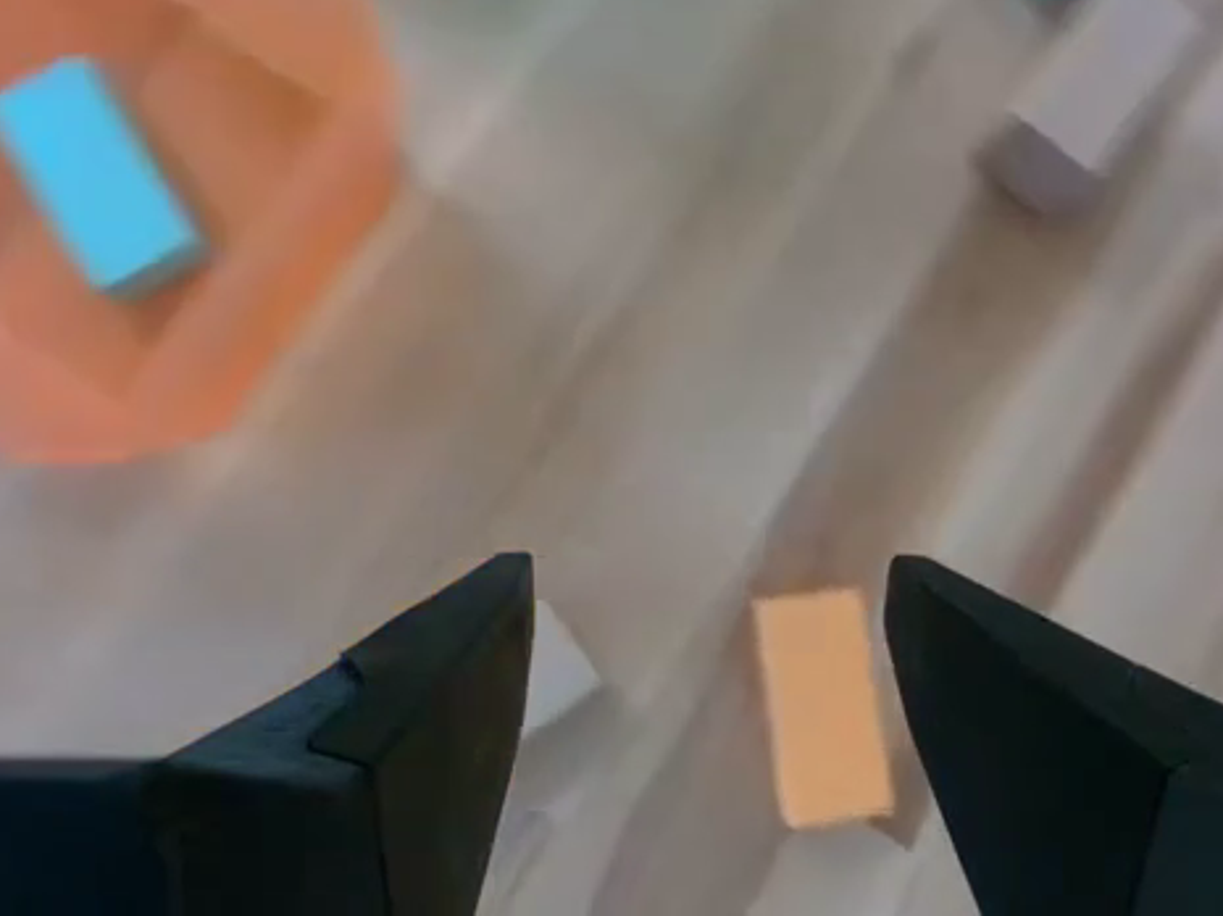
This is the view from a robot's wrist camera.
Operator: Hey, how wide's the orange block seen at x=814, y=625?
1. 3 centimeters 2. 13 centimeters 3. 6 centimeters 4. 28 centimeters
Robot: 1. 3 centimeters
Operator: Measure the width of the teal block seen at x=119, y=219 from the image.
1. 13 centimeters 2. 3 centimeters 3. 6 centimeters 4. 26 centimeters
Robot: 2. 3 centimeters
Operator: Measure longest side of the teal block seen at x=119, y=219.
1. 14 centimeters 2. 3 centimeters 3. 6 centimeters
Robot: 3. 6 centimeters
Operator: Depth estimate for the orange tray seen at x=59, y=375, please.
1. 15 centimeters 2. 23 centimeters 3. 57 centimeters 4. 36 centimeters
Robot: 2. 23 centimeters
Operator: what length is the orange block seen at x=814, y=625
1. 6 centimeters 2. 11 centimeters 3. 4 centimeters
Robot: 1. 6 centimeters
